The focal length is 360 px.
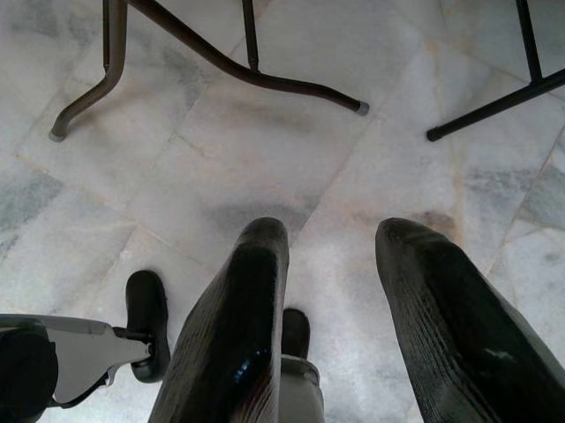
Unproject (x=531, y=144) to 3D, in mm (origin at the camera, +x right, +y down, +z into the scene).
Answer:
(476, -127, 681)

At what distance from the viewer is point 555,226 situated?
0.652 m

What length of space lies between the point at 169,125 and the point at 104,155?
14.3 centimetres

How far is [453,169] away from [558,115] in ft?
0.775

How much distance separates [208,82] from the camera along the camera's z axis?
72.7 centimetres

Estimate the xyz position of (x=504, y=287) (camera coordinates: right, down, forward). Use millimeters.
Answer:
(399, 141, 639)

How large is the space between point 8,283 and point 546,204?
40.46 inches

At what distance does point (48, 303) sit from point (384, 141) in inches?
27.98

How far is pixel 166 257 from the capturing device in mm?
667

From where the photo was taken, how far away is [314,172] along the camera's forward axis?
2.252ft

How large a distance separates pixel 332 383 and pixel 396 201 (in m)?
0.349

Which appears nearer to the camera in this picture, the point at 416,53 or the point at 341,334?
the point at 341,334

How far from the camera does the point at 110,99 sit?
73.3cm

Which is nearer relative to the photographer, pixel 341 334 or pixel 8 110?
pixel 341 334

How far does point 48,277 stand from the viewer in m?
0.673

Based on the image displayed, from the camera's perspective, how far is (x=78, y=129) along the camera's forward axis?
0.726 metres

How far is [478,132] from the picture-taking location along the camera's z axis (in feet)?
2.260

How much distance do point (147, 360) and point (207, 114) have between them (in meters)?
0.468

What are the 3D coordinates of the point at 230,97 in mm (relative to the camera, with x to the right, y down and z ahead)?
(-107, -228, 719)

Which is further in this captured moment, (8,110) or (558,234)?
(8,110)

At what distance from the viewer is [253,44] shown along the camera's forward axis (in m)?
0.583
